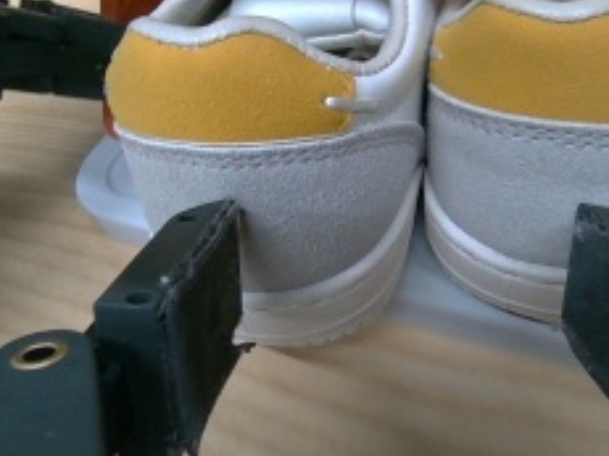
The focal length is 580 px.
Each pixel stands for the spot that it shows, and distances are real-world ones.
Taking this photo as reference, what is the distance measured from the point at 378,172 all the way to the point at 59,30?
0.103m

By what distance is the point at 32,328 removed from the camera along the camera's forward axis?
0.552 feet

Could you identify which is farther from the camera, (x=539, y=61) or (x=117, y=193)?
(x=117, y=193)

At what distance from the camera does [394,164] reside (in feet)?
0.330

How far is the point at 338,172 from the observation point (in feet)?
0.312

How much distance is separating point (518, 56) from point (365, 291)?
5.5cm

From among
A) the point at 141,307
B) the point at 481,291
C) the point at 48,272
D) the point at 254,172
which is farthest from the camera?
the point at 48,272

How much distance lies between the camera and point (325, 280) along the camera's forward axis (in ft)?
0.365

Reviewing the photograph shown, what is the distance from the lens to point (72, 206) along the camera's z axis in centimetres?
19.4

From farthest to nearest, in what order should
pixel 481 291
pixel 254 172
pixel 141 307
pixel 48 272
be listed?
1. pixel 48 272
2. pixel 481 291
3. pixel 254 172
4. pixel 141 307

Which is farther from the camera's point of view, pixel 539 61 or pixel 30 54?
pixel 30 54

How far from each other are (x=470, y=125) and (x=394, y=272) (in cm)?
4.9

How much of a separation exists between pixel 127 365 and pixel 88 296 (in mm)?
108

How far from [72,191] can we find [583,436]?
0.169m

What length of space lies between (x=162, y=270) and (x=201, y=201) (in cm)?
2.6

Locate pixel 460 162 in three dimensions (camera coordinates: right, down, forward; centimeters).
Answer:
(2.7, -1.2, 9.8)

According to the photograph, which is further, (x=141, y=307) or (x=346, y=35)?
(x=346, y=35)

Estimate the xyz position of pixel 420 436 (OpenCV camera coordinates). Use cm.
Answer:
(2.6, 4.7, 12.7)

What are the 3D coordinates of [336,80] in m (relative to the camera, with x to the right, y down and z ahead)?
(0.005, -0.023, 0.088)

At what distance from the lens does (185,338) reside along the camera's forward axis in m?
0.074

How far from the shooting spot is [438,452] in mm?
124

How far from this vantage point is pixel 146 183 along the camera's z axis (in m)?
0.106

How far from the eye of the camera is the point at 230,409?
5.55 inches
